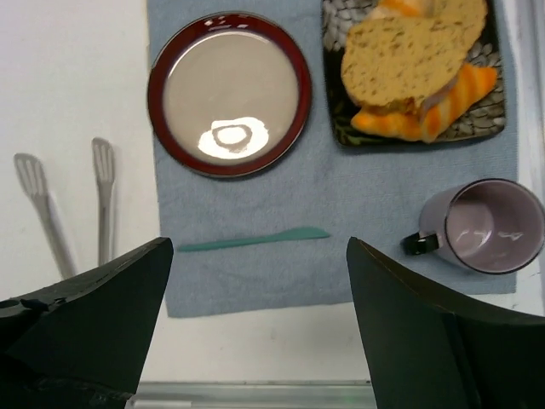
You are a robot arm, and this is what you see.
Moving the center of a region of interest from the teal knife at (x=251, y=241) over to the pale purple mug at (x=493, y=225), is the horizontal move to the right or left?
right
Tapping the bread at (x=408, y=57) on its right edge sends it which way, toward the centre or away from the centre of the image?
toward the centre
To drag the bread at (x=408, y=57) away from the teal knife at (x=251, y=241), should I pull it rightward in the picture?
yes
